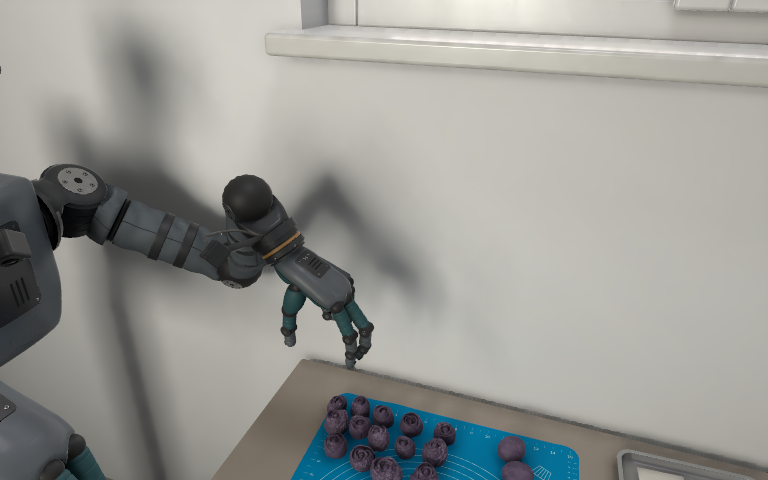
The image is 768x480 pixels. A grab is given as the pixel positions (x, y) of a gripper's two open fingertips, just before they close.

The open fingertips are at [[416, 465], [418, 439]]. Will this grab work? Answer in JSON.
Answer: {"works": false, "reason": "slips"}

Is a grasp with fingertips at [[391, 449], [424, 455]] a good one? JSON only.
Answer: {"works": false, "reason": "blocked"}

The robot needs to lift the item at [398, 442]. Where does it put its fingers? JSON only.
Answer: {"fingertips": [[388, 455], [419, 444]]}

